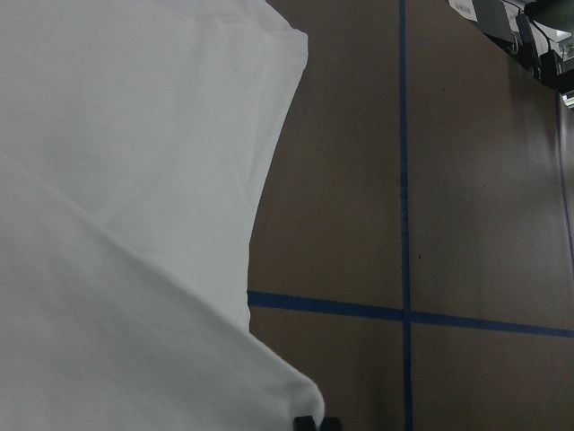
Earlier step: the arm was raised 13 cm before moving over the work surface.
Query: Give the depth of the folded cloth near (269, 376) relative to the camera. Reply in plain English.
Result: Maybe 22.3 cm.
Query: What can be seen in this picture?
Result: A large pale cloth covers the left side of a brown surface marked with blue lines, with some dark and shiny equipment in the top right corner.
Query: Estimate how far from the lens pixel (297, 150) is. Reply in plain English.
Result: I'd estimate 33.0 cm.
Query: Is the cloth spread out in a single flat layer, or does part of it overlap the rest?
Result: Part of the cloth is raised or folded so that it overlaps the rest.
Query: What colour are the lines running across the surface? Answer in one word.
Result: Blue
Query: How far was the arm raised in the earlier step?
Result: The arm was raised 13 cm.
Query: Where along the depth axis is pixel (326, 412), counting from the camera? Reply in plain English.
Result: Maybe 29.6 cm.
